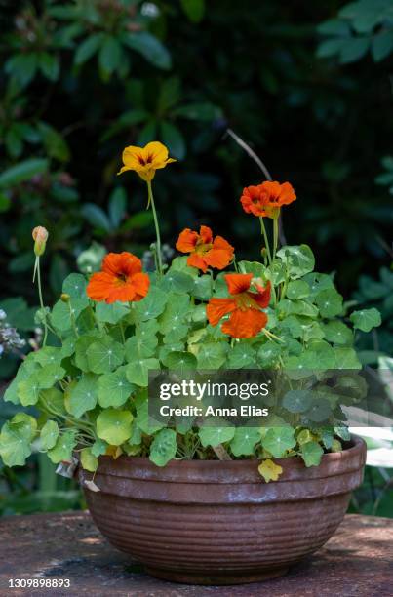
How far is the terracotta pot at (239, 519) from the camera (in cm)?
206.2
